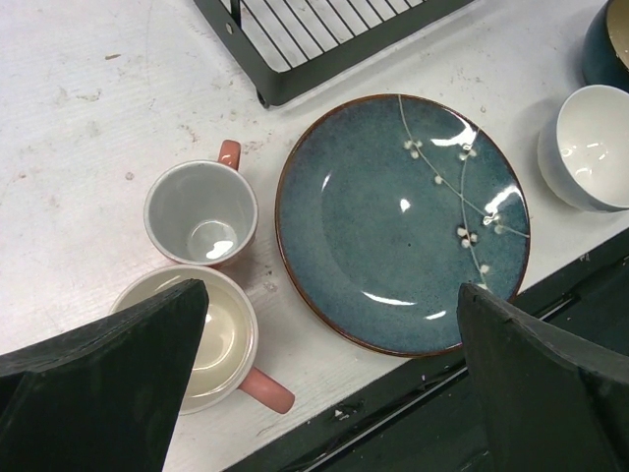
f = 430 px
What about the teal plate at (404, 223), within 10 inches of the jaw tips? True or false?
true

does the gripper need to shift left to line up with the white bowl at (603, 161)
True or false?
false

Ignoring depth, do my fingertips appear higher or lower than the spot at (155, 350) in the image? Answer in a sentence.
In the image, the fingertips appear higher than the spot at (155, 350).

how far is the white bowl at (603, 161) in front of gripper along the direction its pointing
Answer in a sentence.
The fingertips would draw even with the white bowl at (603, 161) after a forward move of 24.9 centimeters.

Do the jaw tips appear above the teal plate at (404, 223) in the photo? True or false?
False.

